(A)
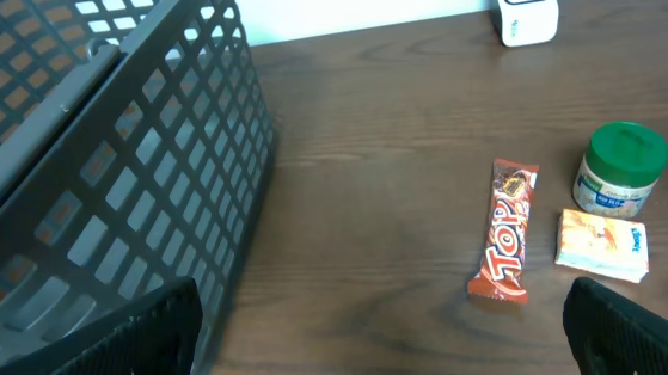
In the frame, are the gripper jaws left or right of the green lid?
left
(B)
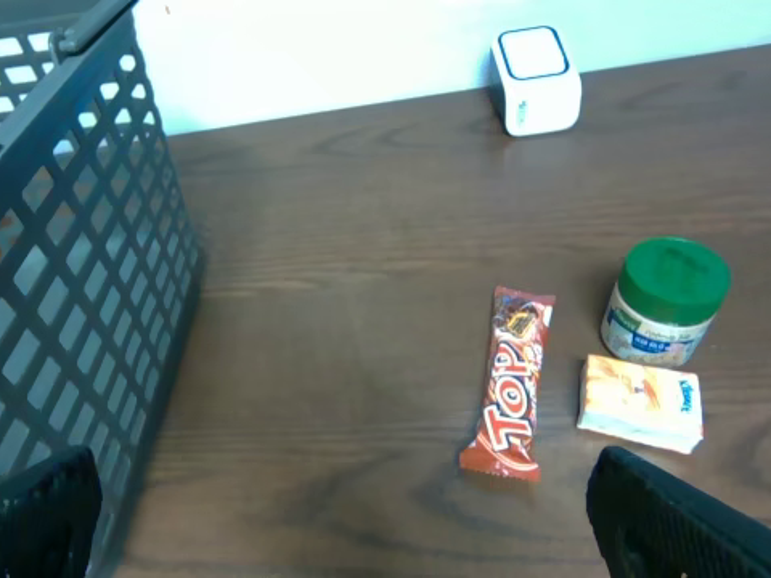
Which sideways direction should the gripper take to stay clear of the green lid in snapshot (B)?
left
